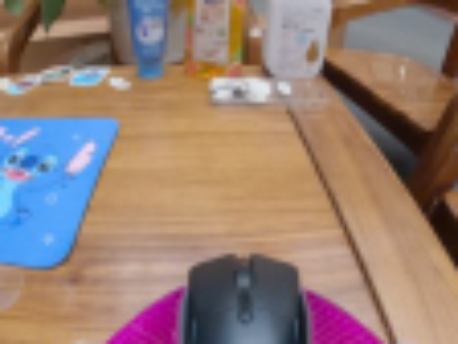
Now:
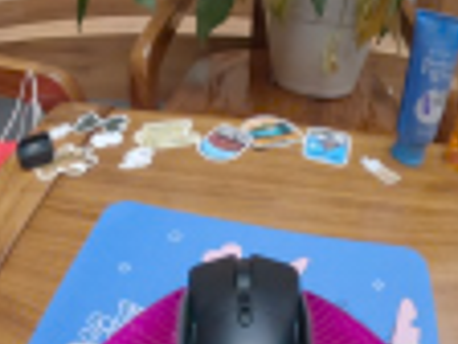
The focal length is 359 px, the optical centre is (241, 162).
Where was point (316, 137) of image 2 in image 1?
[86, 73]
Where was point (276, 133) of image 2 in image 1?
[58, 74]
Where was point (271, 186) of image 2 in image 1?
[40, 100]
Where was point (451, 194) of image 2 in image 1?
[175, 90]
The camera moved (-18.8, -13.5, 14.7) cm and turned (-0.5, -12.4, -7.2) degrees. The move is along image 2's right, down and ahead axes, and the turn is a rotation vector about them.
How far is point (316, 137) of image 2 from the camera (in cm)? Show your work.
Same point in image 1: (86, 73)
Lens distortion: too large to triangulate
Depth: about 38.7 cm
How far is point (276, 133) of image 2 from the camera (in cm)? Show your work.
Same point in image 1: (58, 74)
Lens distortion: too large to triangulate
Depth: about 38.8 cm
